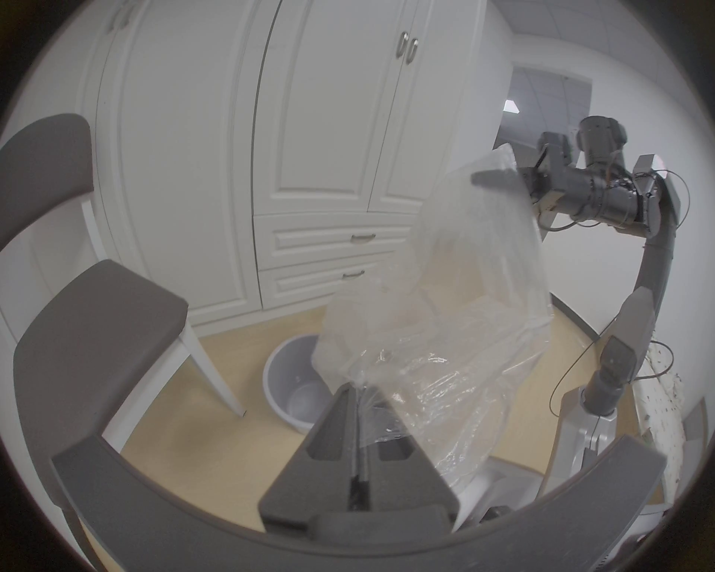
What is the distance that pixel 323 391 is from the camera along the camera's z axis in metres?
0.568

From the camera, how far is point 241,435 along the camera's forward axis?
404mm

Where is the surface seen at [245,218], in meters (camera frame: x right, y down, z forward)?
(-0.308, -0.190, 0.469)

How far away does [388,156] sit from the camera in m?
0.588

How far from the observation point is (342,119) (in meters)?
0.436

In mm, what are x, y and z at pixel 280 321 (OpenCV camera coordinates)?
(-323, 142, 770)

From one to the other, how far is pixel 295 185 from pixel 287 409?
0.647m

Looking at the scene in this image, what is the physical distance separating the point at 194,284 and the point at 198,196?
26.7cm

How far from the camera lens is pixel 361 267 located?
0.860 metres

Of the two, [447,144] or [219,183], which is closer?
[219,183]

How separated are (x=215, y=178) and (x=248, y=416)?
649 millimetres

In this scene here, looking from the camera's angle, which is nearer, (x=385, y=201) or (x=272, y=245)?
(x=272, y=245)

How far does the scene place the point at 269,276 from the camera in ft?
2.049

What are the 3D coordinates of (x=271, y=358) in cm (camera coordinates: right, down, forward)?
(-18.8, 15.5, 38.7)

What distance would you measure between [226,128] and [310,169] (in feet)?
0.813

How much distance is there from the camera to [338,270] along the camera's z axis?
79.7 centimetres

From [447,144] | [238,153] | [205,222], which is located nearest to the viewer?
[238,153]

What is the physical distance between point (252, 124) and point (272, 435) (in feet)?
2.640

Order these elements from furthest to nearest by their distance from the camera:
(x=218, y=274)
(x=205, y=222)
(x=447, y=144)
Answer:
(x=447, y=144) > (x=218, y=274) > (x=205, y=222)

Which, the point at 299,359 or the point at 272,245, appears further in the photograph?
the point at 272,245

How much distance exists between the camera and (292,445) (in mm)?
422

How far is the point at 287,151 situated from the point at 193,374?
753 millimetres

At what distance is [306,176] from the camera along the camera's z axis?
49.5cm
